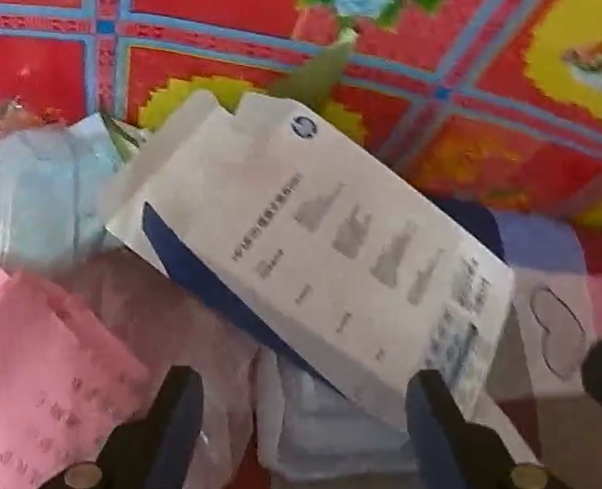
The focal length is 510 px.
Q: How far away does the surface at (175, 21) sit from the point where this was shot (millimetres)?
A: 166 millimetres
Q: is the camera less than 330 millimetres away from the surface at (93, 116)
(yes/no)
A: yes
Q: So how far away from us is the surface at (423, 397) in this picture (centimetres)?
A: 10.8 centimetres
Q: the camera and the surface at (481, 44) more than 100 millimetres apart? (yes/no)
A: yes
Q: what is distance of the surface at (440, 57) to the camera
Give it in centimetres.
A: 18.1 centimetres
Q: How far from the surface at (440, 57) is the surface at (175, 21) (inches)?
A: 4.0 inches
